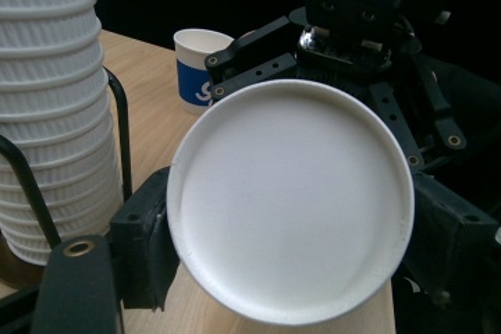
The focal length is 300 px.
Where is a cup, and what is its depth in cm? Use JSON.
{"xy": [195, 86], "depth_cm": 38.7}
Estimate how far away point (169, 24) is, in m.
0.736
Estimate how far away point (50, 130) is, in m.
0.147
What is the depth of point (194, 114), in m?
0.409
